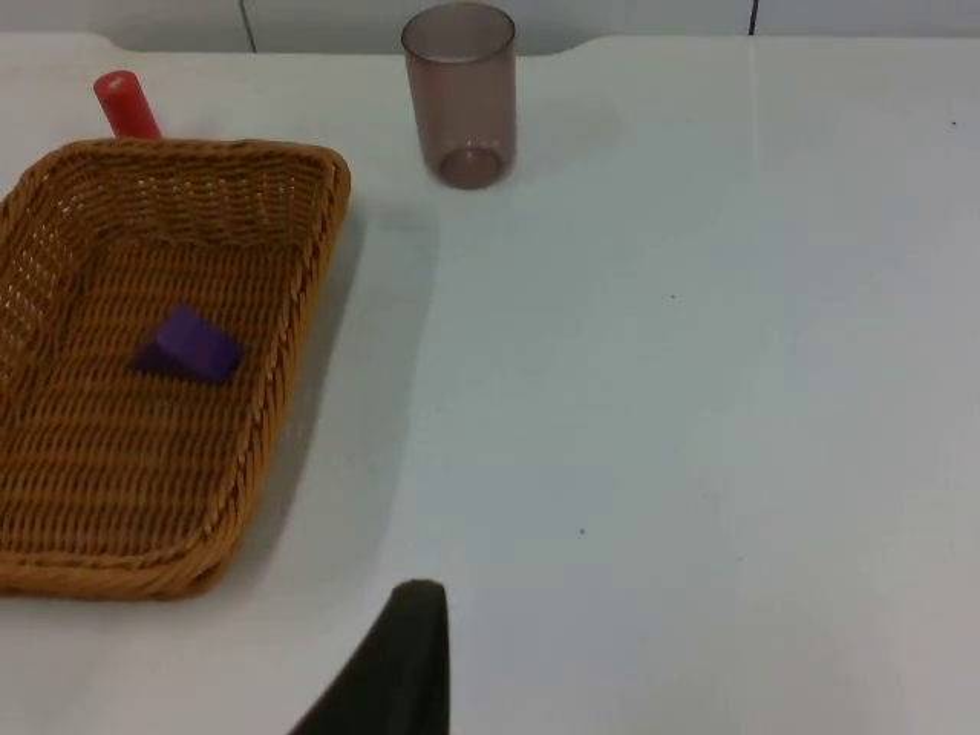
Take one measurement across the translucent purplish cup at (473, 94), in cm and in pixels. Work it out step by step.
True size ≈ 6.3 cm
Opposite edges: (412, 96), (514, 94)
Size in the image = √((514 − 412)² + (96 − 94)²) = 102 px
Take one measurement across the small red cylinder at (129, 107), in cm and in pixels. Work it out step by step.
True size ≈ 2.8 cm
Opposite edges: (106, 117), (146, 100)
Size in the image = √((146 − 106)² + (117 − 100)²) = 43 px
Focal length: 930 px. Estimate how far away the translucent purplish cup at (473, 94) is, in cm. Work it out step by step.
Distance = focal length × true size / size in the image = 930 × 6.3 / 102 = 57.4 cm
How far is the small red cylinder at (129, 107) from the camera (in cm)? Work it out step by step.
Distance = focal length × true size / size in the image = 930 × 2.8 / 43 = 60.6 cm
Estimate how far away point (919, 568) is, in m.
0.42
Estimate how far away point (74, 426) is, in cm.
49.6
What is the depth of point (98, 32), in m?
0.79
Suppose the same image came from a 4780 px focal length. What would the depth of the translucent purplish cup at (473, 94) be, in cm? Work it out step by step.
Distance = focal length × true size / size in the image = 4780 × 6.3 / 102 = 295.2 cm
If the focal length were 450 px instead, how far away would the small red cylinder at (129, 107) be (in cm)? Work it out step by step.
Distance = focal length × true size / size in the image = 450 × 2.8 / 43 = 29.3 cm
